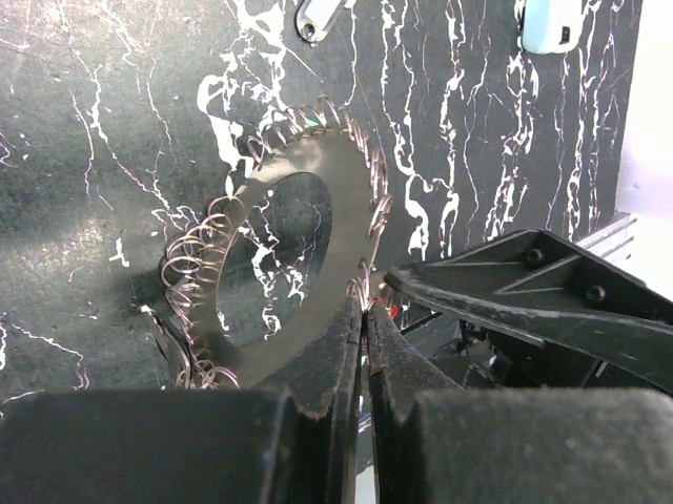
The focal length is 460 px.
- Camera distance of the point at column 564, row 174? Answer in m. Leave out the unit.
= 0.495
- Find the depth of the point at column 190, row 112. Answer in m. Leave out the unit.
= 0.248
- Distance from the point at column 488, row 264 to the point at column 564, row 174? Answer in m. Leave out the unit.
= 0.382
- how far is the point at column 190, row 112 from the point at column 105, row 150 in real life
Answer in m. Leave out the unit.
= 0.047
